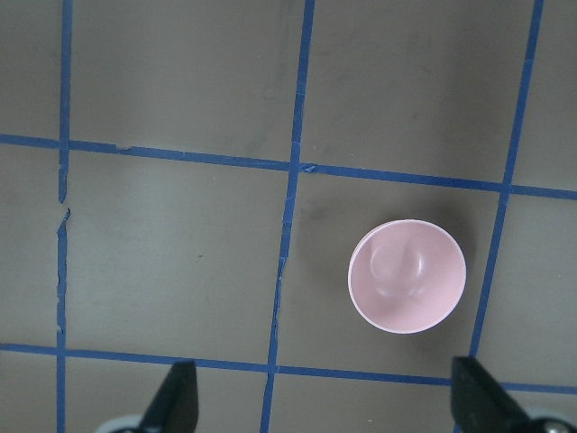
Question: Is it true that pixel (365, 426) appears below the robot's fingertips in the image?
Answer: yes

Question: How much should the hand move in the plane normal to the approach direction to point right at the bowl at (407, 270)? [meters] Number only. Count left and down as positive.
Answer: [-0.118, 0.034]

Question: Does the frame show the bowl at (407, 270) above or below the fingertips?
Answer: above

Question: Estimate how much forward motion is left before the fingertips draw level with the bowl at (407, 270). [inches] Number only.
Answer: 12.3

